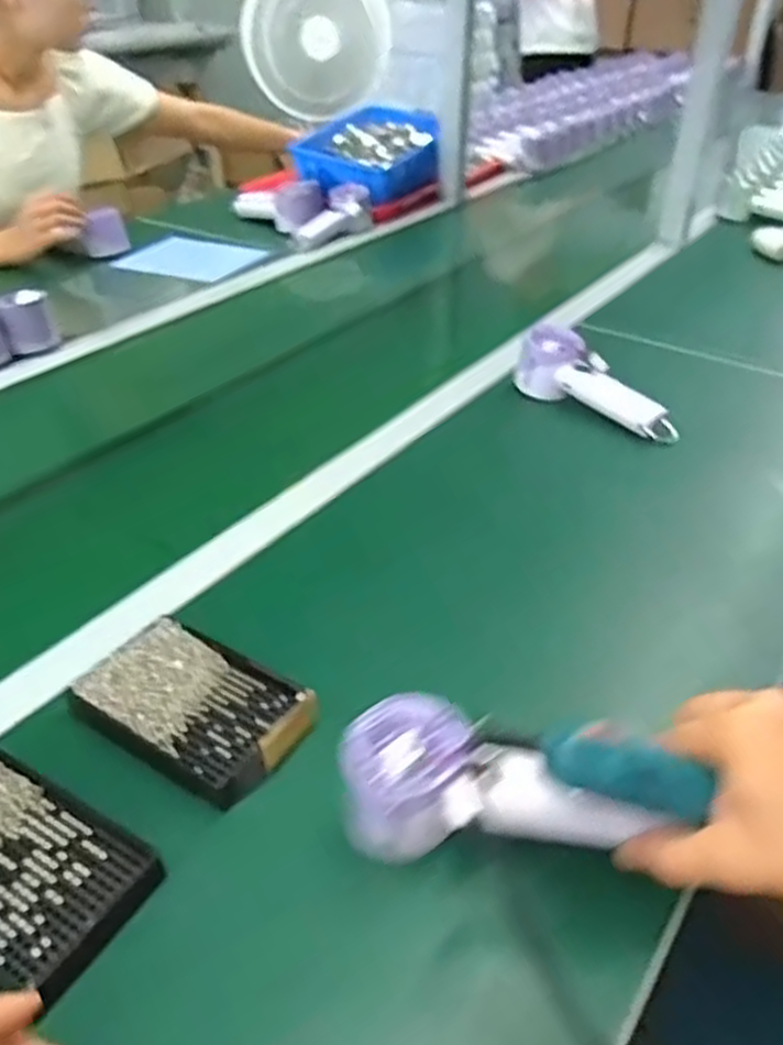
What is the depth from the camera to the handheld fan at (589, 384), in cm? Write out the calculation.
Opposite edges: (513, 374), (678, 434)
True size across the line of sight ≈ 19.1 cm
Size in the image = √((678 - 513)² + (434 - 374)²) = 176 px
Focal length ≈ 810 px
Distance = focal length · true size / size in the image = 810 · 19.1 / 176 = 87.9 cm
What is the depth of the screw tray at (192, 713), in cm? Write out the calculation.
Opposite edges: (114, 651), (283, 763)
True size across the line of sight ≈ 13.0 cm
Size in the image = √((283 - 114)² + (763 - 651)²) = 203 px
Distance = focal length · true size / size in the image = 810 · 13.0 / 203 = 51.9 cm
